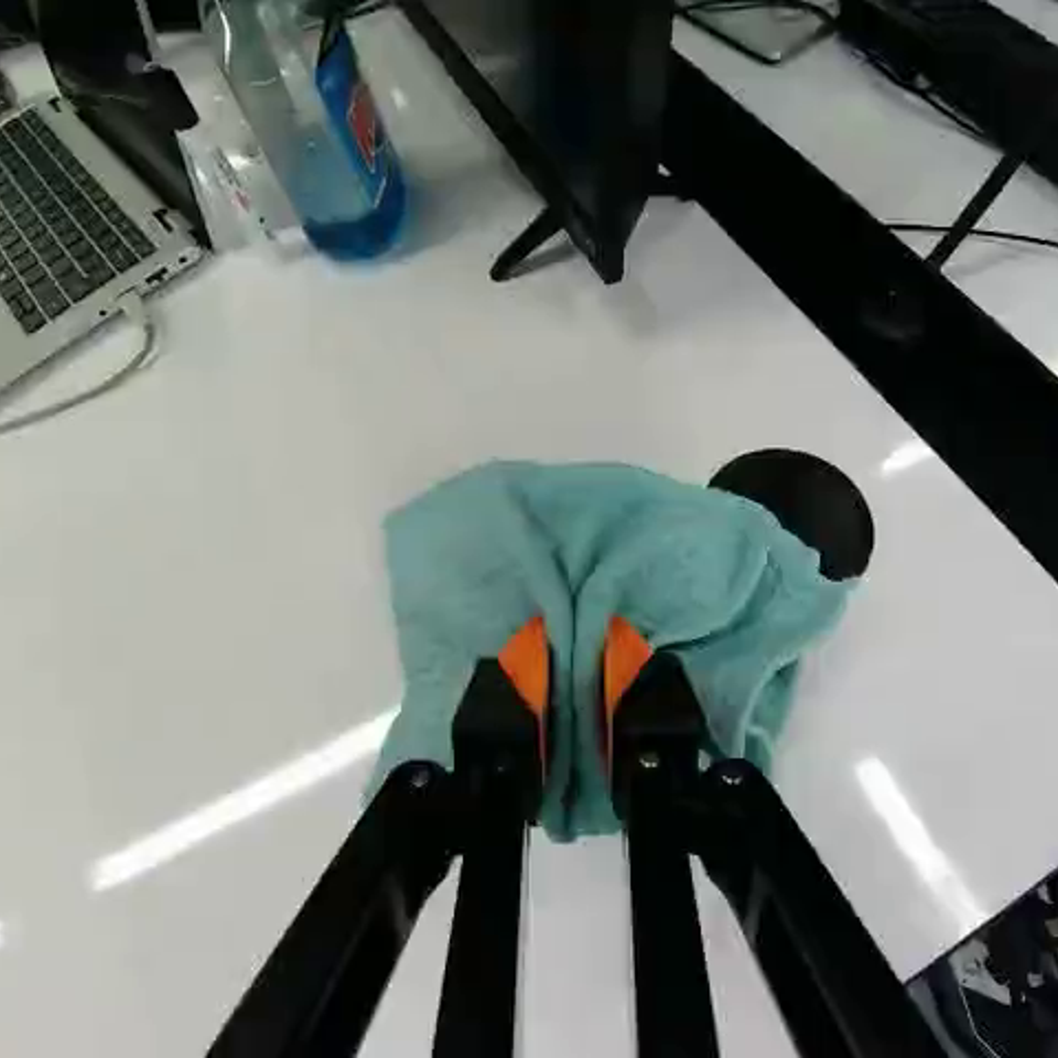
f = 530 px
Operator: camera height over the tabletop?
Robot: 255 mm
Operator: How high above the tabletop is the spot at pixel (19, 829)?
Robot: 0 mm
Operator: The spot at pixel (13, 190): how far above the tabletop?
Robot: 16 mm
